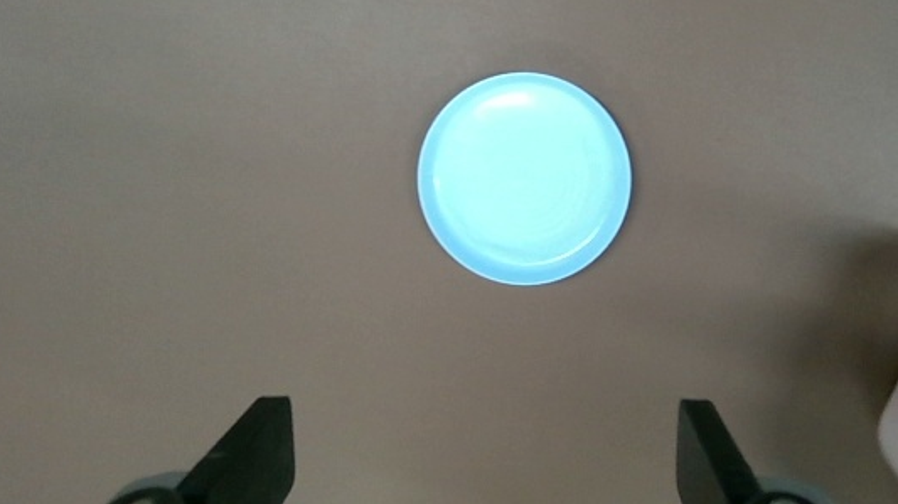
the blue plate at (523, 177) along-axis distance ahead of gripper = 0.420 m
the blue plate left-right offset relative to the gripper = 0.007 m right
